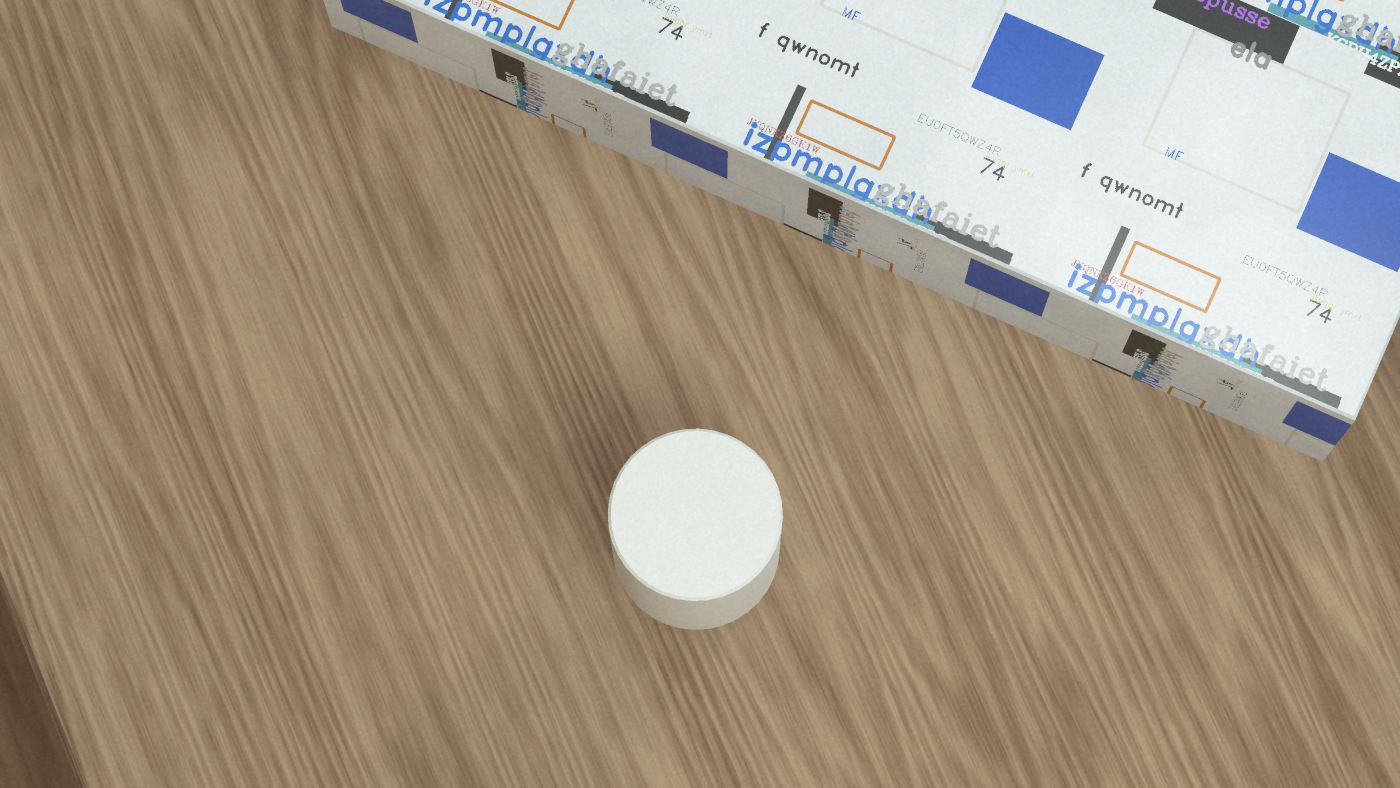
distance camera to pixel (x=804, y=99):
103.2 cm
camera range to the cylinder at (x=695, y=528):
101.4 cm
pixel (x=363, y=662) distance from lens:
106.0 cm
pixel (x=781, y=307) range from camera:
107.9 cm
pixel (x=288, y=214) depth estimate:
108.5 cm
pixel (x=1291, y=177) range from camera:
102.7 cm
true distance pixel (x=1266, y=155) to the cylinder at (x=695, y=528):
17.6 cm
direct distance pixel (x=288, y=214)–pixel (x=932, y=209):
18.2 cm
